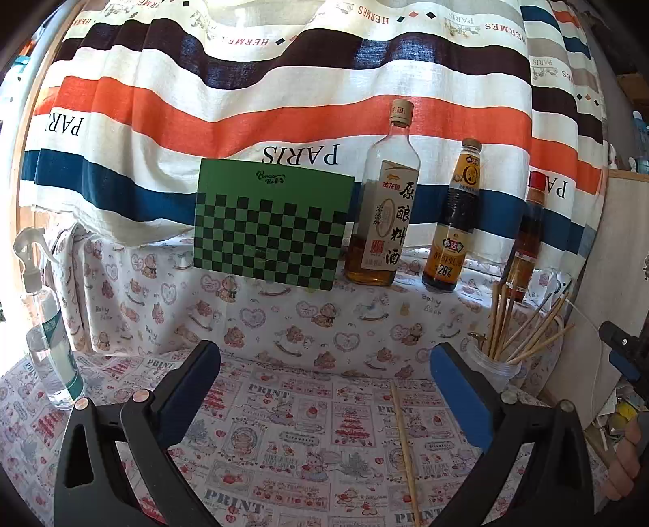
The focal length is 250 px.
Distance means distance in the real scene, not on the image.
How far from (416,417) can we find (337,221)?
0.277m

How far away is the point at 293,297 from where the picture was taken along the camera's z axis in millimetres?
312

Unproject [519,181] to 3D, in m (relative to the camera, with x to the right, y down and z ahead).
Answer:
(0.288, -0.132, 0.264)

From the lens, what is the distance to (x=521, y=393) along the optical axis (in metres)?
0.327

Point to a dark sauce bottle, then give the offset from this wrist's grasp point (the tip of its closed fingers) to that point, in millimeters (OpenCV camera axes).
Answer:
(454, 227), offset (193, -98, 194)

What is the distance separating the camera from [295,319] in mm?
324

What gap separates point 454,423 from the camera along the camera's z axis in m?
0.267

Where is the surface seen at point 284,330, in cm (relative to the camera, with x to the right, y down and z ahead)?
(-5.2, 8.1, 32.7)

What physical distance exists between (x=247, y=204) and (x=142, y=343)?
1.006 ft

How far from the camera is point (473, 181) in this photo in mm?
301

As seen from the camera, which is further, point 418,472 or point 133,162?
point 133,162

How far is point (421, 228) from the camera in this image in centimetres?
37.4

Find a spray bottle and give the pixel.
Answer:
(49, 324)

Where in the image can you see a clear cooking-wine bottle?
(385, 219)

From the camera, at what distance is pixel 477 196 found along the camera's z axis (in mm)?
309

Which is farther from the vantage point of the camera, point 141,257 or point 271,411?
point 141,257

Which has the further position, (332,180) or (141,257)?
(141,257)

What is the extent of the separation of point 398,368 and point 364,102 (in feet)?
1.334

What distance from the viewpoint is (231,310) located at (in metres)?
0.316

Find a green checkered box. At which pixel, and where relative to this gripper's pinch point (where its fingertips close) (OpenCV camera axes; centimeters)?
(272, 227), offset (-5.4, -8.1, 13.1)
